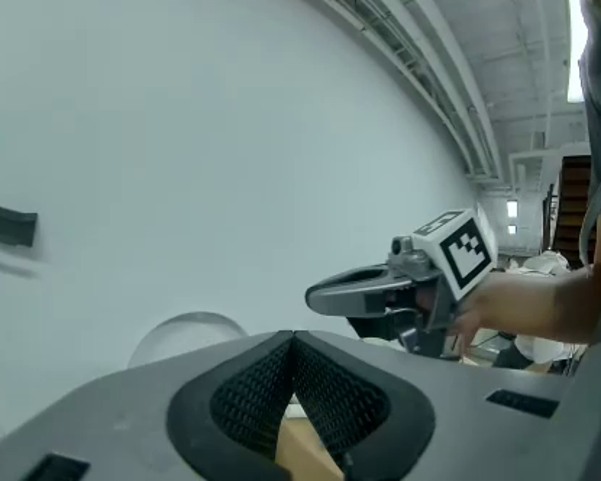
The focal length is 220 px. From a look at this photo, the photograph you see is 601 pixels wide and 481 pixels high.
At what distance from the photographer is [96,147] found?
42.0cm

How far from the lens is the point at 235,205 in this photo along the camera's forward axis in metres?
0.688

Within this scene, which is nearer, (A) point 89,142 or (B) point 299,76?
(A) point 89,142

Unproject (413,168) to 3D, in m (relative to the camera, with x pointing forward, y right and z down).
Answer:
(1.443, 0.820, -0.506)

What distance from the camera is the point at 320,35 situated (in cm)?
85.4

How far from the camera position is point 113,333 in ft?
1.605

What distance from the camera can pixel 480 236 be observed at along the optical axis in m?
0.187

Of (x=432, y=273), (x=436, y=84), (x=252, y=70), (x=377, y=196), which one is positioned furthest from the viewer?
(x=436, y=84)

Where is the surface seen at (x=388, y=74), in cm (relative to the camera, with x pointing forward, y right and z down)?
(125.4, 64.4, -115.8)

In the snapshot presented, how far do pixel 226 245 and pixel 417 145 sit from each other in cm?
159.2

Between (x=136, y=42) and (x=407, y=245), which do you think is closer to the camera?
(x=407, y=245)

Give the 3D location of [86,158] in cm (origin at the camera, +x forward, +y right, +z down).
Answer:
(40.9, -57.2, -21.1)

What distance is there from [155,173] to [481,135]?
105.79 inches

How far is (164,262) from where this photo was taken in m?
0.573

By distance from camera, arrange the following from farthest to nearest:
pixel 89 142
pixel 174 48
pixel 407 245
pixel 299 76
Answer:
1. pixel 299 76
2. pixel 174 48
3. pixel 89 142
4. pixel 407 245

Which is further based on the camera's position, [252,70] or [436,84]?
[436,84]

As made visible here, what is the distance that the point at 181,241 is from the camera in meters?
0.597

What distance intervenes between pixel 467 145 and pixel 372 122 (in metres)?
1.757

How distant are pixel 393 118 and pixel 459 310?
144.6 cm

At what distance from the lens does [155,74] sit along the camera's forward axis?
18.82 inches

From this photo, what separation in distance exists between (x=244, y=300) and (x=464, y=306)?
25.95 inches

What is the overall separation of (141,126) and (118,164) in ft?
0.421

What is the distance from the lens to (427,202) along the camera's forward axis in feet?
5.350
